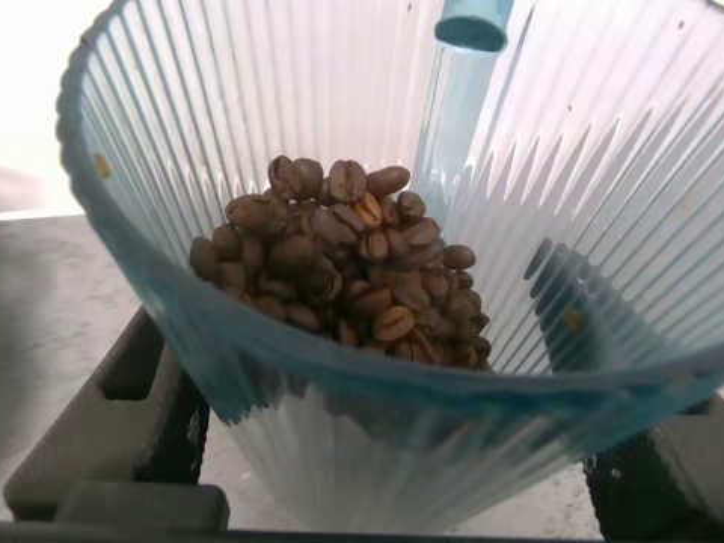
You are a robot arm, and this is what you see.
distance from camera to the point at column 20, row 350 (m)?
Approximately 0.246m
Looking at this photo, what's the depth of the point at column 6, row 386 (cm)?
Approximately 23.5cm
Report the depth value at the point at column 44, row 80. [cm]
Approximately 22.8cm
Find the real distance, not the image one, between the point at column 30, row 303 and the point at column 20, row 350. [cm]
Approximately 2.9cm
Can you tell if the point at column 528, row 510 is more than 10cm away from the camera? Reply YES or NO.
YES
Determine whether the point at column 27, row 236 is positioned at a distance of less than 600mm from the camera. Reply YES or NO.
YES
